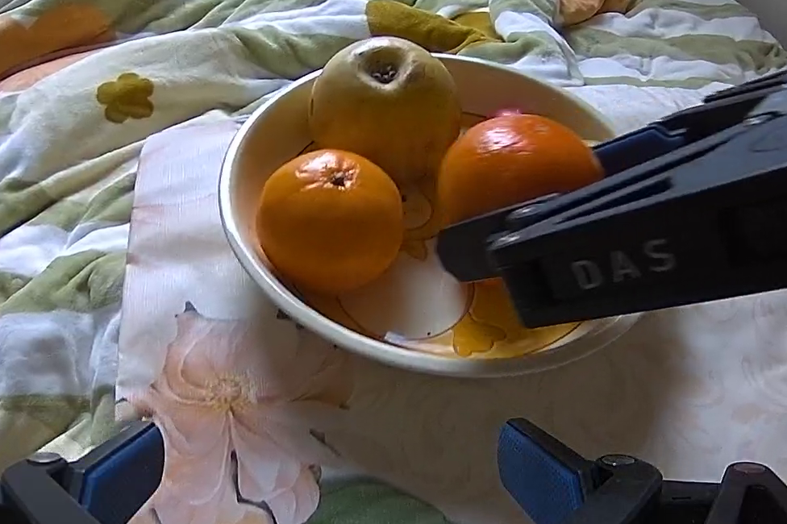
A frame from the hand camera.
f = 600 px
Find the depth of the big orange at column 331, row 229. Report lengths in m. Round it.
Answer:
0.21 metres
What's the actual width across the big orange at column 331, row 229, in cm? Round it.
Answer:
5 centimetres
